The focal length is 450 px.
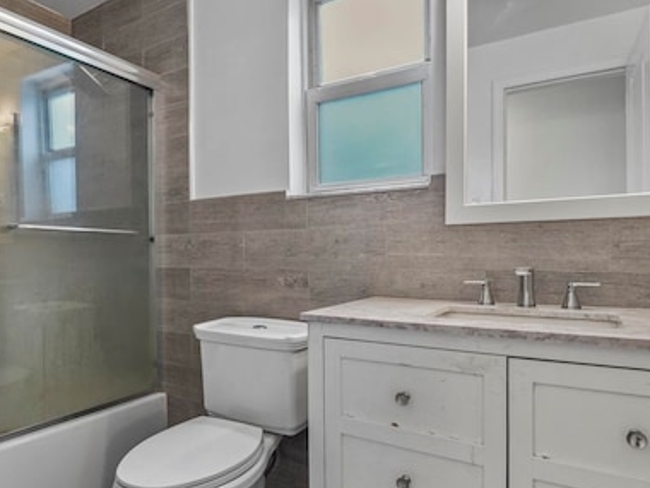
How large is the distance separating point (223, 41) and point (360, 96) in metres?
0.70

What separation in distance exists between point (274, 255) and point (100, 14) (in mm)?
1742

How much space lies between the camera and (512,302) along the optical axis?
142 cm

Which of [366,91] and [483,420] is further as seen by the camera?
[366,91]

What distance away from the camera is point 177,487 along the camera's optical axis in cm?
111

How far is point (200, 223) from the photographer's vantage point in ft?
6.62

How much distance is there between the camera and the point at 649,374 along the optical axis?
89 centimetres

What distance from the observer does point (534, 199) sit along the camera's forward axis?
1.41 metres

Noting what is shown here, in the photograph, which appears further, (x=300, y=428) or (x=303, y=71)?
(x=303, y=71)

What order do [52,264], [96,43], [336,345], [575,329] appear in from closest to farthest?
[575,329]
[336,345]
[52,264]
[96,43]

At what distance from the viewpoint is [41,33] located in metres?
1.64

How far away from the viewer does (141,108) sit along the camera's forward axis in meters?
2.08

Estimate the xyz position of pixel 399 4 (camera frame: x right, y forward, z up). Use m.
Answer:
(0.27, 1.79, 0.92)

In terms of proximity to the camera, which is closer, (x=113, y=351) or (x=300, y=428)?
(x=300, y=428)

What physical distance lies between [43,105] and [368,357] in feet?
5.22

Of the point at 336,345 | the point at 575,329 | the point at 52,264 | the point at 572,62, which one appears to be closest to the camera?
the point at 575,329

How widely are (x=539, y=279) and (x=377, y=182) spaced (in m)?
0.63

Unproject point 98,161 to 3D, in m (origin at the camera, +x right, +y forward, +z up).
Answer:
(-1.01, 1.89, 0.36)

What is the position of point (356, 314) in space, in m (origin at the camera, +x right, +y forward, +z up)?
(0.08, 1.20, -0.19)

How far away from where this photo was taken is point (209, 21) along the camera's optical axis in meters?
2.02

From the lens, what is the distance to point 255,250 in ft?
6.12

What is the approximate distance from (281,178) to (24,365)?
1.23 metres

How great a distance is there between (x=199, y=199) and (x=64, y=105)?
0.67m
